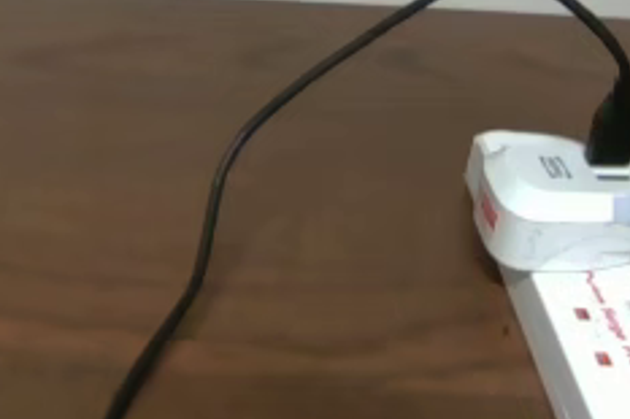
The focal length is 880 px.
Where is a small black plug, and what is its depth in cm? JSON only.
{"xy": [612, 136], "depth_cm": 33.4}
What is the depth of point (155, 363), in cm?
32.4
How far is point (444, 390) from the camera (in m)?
0.316
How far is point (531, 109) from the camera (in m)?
0.496
